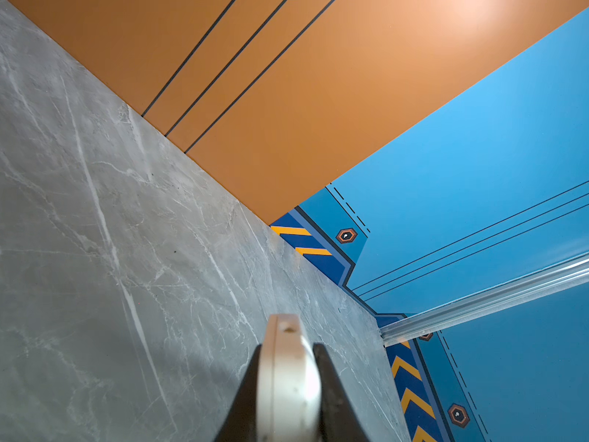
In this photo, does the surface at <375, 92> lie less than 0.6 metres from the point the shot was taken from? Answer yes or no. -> yes
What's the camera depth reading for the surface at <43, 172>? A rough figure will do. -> approximately 0.22 metres
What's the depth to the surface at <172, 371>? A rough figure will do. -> approximately 0.24 metres
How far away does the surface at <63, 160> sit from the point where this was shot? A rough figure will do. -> approximately 0.24 metres
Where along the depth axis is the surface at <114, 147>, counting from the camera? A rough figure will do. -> approximately 0.30 metres
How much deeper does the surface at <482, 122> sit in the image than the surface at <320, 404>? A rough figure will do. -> approximately 0.33 metres
